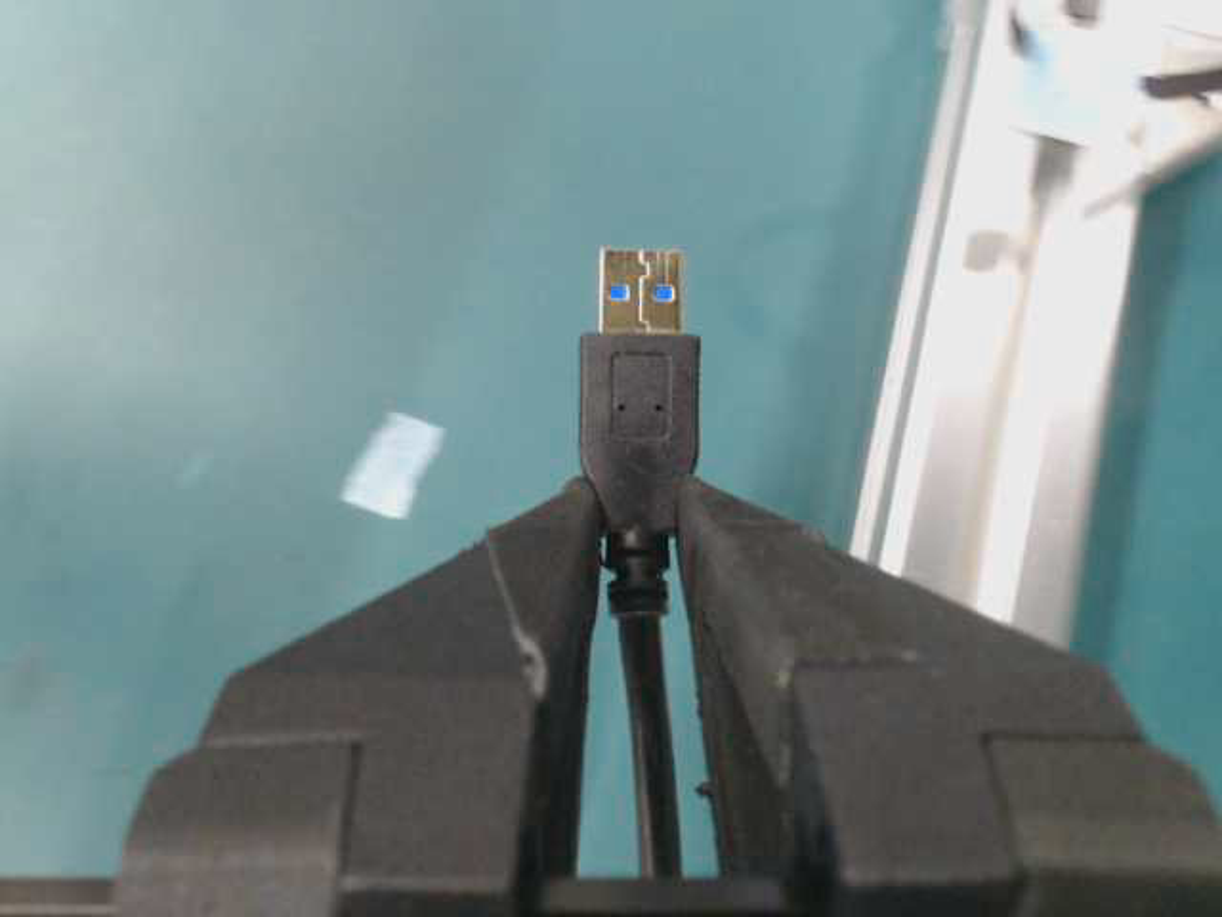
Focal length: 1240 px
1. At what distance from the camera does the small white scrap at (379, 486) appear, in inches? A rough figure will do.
Looks like 8 in.
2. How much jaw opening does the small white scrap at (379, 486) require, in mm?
I'd say 11 mm.
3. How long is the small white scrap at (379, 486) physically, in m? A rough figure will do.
0.02 m or so.
